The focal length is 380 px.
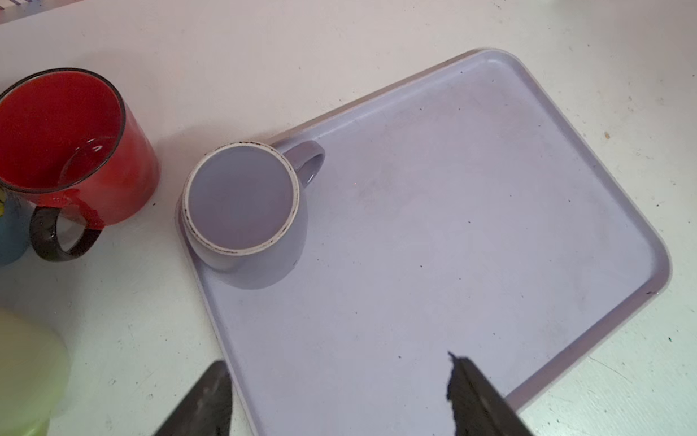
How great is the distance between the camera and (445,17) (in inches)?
16.72

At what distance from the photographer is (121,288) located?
301mm

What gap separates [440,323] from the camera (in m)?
0.324

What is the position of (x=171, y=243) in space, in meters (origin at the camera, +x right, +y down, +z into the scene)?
(-0.147, 0.017, 0.315)

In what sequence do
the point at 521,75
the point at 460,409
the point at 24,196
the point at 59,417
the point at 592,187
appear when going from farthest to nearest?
1. the point at 521,75
2. the point at 592,187
3. the point at 59,417
4. the point at 24,196
5. the point at 460,409

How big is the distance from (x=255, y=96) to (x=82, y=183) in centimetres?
17.4

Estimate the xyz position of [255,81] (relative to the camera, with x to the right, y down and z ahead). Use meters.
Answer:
(-0.094, -0.130, 0.369)

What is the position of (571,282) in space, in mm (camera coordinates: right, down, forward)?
(198, 51, 349)

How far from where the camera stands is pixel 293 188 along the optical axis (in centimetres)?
24.7

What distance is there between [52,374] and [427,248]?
0.283m

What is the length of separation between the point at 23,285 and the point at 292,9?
34.2 cm

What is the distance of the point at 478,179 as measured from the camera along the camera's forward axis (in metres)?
0.366

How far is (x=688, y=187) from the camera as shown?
0.397m

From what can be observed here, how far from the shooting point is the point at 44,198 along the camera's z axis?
0.765 feet

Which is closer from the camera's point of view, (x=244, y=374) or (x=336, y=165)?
(x=244, y=374)

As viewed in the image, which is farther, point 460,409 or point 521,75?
point 521,75

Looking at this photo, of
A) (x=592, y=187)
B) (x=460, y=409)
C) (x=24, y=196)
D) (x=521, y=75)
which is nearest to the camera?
(x=460, y=409)

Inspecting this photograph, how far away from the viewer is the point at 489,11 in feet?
1.429

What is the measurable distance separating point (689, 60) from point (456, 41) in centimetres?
29.7

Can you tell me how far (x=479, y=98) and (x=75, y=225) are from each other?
390mm

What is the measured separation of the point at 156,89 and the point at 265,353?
250 mm

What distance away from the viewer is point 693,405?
334 mm

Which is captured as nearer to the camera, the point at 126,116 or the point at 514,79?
the point at 126,116
